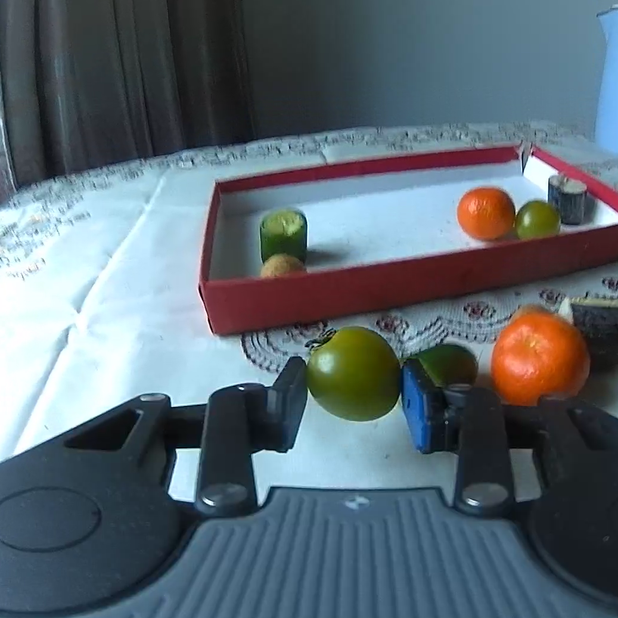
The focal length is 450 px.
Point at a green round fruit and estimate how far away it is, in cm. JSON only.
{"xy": [353, 372], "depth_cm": 13.3}
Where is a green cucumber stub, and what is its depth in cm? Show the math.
Location: (283, 229)
Edge pixels: (260, 236), (306, 236)
Size in the image = 306 - 260 = 46 px
Actual size ≈ 3.0 cm
Distance from the camera = focal length * actual size / size in the image = 450 * 3.0 / 46 = 29.3 cm
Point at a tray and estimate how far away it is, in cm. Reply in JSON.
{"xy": [386, 238], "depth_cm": 33.2}
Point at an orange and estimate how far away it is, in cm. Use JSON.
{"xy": [539, 356], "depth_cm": 16.7}
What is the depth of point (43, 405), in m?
0.182
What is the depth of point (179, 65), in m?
1.040
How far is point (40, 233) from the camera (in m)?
0.389
